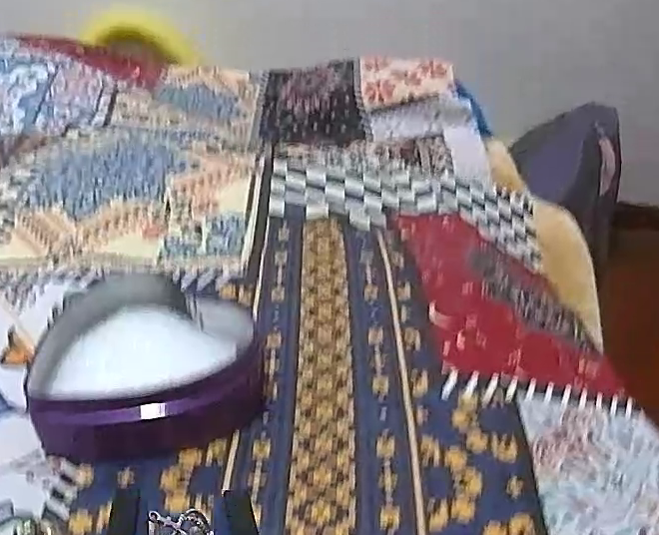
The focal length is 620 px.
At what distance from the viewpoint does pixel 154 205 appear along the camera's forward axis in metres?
0.393

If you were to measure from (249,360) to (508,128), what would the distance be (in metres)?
1.496

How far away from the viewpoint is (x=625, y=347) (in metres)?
1.317

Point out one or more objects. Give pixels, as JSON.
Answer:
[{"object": "small silver pendant", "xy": [188, 533]}]

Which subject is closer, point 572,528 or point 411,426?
point 572,528

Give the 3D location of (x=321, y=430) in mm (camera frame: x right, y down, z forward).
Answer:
(-2, 65, 245)

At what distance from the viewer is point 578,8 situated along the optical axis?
1.401 meters

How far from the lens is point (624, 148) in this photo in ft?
5.308

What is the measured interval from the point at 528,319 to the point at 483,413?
0.301ft

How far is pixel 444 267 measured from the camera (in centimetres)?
35.8

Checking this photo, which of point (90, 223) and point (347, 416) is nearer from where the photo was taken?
point (347, 416)

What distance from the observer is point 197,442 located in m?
0.235

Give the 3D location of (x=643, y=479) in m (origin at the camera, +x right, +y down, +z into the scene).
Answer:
(0.146, 0.085, 0.239)

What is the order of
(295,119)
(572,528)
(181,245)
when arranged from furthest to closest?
(295,119)
(181,245)
(572,528)

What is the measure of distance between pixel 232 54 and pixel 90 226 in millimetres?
1192

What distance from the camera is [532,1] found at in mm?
1397

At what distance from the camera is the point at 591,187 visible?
1.346 meters

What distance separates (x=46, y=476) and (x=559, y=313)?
29.7 cm
